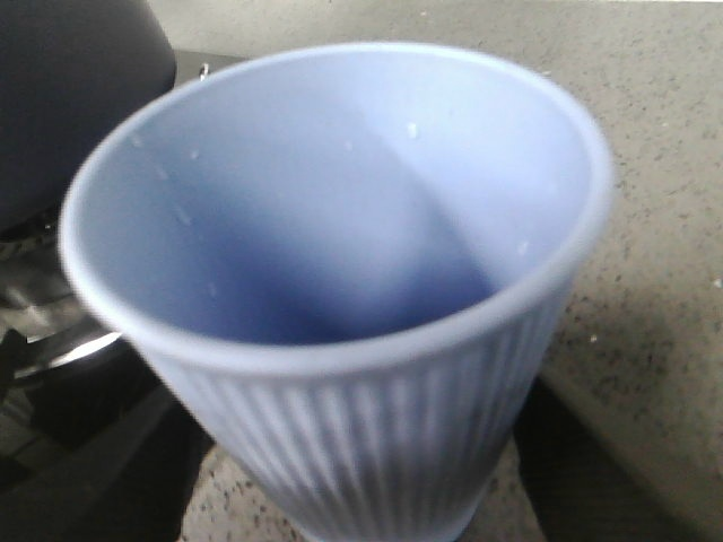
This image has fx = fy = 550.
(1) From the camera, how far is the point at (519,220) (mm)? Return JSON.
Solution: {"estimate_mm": 102}
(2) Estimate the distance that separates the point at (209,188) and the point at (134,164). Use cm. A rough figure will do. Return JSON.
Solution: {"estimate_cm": 2}
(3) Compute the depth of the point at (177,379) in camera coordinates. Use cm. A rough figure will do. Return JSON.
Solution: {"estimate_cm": 7}
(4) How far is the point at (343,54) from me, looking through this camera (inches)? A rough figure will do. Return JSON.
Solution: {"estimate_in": 4}
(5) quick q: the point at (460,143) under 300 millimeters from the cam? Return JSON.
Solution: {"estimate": true}
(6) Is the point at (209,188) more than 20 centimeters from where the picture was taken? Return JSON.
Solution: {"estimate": false}
